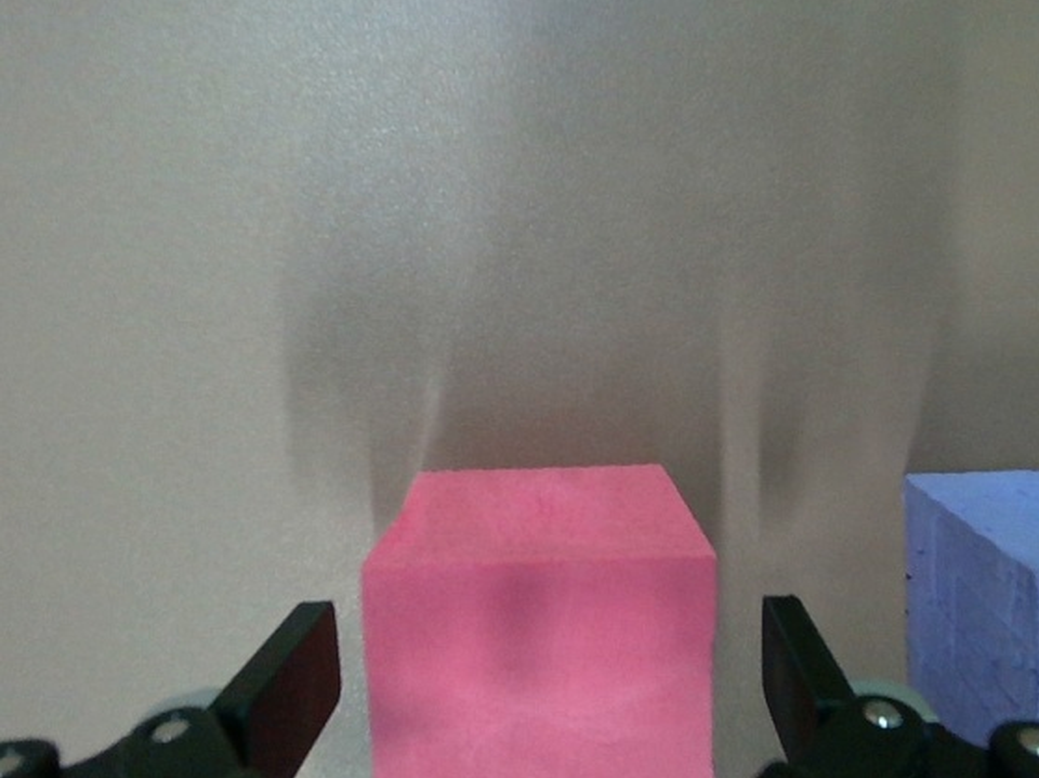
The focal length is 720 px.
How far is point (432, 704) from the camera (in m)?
0.116
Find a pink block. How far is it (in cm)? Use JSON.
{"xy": [539, 602], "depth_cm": 11.6}
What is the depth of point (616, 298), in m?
0.173
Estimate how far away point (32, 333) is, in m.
0.166
